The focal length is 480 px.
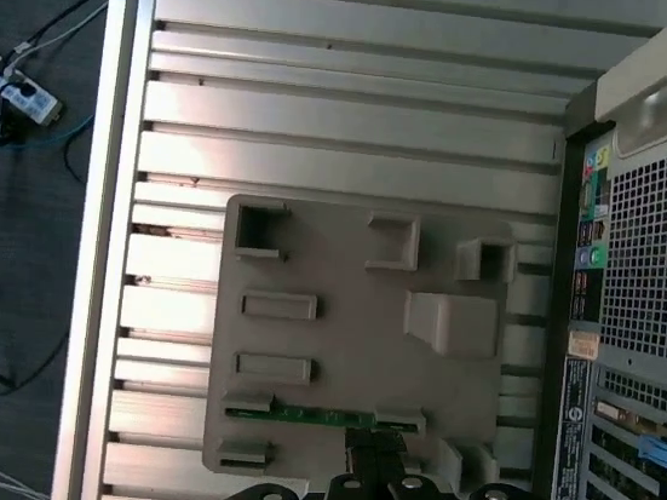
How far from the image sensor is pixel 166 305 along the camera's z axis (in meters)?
0.365

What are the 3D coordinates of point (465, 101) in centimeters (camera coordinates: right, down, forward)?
(10.3, -11.6, 37.5)

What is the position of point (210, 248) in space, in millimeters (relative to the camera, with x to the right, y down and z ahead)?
(-94, -1, 368)

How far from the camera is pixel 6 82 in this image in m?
1.172

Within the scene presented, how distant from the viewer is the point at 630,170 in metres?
0.295

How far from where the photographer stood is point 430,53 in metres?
0.379

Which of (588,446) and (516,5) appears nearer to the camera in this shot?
(588,446)

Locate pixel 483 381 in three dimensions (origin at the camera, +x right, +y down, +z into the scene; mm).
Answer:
(114, 100, 357)

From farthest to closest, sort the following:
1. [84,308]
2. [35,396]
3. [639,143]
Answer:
[35,396] → [84,308] → [639,143]

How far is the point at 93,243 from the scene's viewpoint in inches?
14.41

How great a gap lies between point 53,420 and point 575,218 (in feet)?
4.186

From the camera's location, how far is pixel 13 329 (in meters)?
1.183

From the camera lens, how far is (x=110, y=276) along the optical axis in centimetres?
36.5

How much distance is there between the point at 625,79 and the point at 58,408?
4.350 ft

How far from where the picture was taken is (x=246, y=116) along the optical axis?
0.374 m

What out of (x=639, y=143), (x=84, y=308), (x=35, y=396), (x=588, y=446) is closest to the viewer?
(x=639, y=143)

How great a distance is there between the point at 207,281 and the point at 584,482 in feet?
1.028

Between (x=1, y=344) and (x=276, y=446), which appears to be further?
(x=1, y=344)

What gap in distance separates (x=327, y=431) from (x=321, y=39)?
0.301 meters

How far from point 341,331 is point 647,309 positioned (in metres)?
0.196

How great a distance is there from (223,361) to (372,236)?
0.144m

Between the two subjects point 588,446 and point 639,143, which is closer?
point 639,143

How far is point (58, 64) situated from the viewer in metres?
1.227
